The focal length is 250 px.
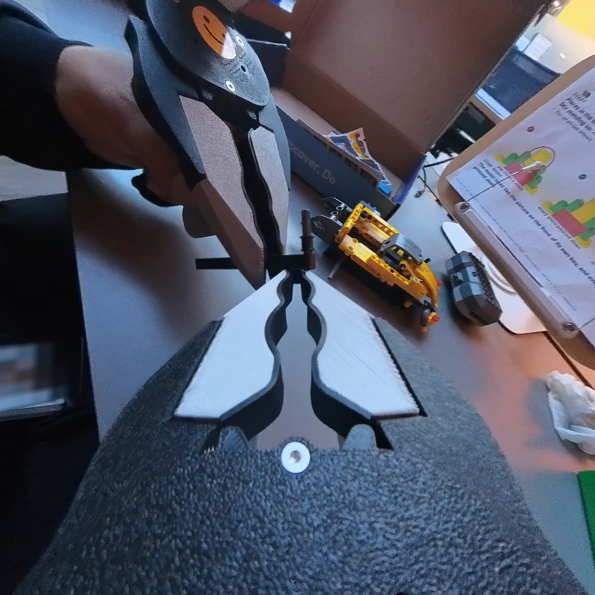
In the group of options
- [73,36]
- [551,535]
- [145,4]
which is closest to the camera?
[145,4]

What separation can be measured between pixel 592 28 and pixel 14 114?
6.38 metres

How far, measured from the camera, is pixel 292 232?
290 millimetres

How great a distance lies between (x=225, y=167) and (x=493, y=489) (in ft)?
0.51

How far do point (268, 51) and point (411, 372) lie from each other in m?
0.54

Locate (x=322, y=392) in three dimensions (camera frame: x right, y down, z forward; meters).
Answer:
(0.007, 0.027, 0.070)

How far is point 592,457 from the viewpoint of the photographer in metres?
0.30

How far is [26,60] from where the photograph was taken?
0.14 meters

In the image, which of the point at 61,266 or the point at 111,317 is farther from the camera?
the point at 61,266

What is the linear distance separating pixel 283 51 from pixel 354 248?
0.42 metres

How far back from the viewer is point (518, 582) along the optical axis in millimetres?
37

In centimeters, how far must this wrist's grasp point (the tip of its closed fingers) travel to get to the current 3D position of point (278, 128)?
10.5

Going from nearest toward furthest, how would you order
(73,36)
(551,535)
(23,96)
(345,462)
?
(345,462) < (23,96) < (551,535) < (73,36)

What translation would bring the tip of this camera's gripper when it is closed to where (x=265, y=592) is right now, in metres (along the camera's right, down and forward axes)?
(-0.004, 0.057, -0.116)

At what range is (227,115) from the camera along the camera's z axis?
15.2cm

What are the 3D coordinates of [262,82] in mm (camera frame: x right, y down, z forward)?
(-23, -138, 161)

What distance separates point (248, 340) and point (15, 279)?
0.992 ft

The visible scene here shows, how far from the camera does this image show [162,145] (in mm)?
149

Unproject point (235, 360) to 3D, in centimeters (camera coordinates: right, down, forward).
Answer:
(-2.0, 2.0, 7.9)

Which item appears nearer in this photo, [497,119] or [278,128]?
[278,128]

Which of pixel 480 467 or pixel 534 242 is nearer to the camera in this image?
pixel 480 467

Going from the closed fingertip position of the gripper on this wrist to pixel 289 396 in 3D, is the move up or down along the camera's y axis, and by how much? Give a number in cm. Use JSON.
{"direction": "down", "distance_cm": 9.1}

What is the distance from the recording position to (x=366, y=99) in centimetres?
44.7

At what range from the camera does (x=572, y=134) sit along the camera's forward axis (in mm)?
305

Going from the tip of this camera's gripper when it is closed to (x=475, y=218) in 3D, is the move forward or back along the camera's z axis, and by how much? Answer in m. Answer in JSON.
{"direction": "forward", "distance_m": 0.187}

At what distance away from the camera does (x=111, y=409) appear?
0.15m

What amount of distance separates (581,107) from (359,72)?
318 mm
